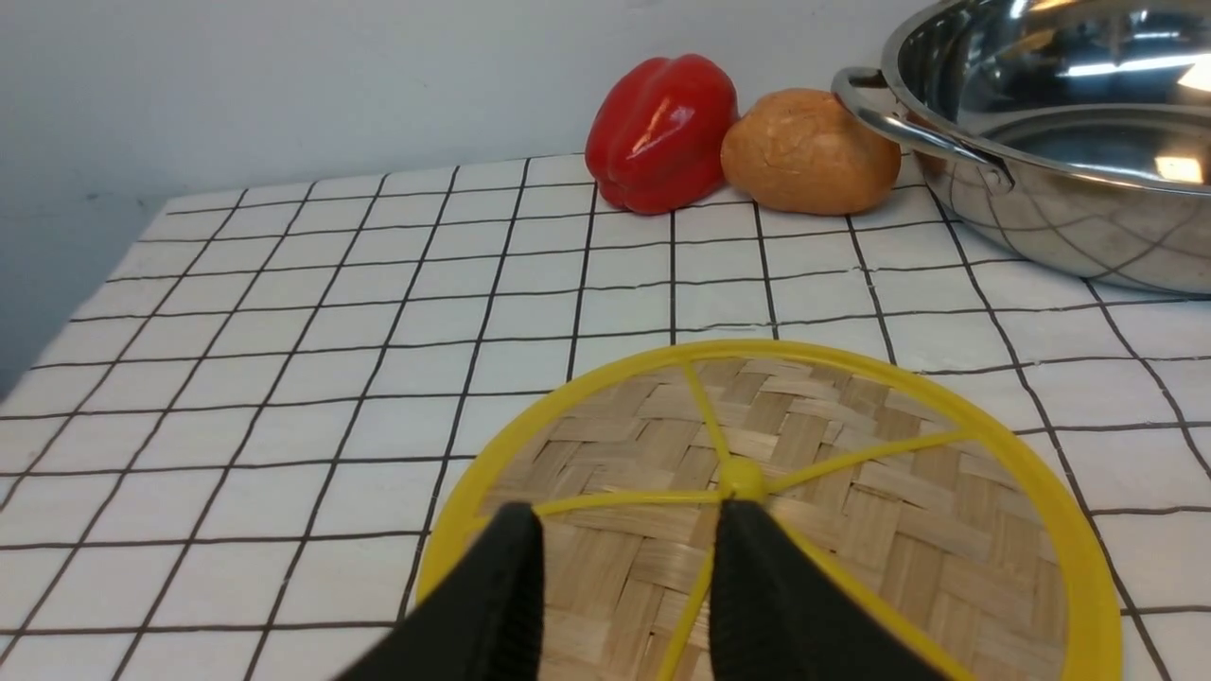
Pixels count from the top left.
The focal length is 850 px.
[request] When pixel columns are numbered from the left, which object has the smaller column index, the pepper located at column 663, row 129 or the lid?
[reply] the pepper
[request] To shrink the gap between the lid and the pepper located at column 663, row 129, which way in the picture should the lid be slid, left or right?
[reply] left
[request] First claim: the pepper located at column 663, row 129 is not nearer the camera than the lid. Second claim: the lid is not nearer the camera than the pepper located at column 663, row 129. Which is mistaken, the first claim or the second claim?
[reply] the second claim
[request] Suppose the pepper located at column 663, row 129 and the lid traded spots. Would the pepper located at column 663, row 129 then be nearer the camera than the lid?
[reply] yes
[request] With a dark bar growing down from the image's top, would the lid stay uncovered longer than the roll?
[reply] yes
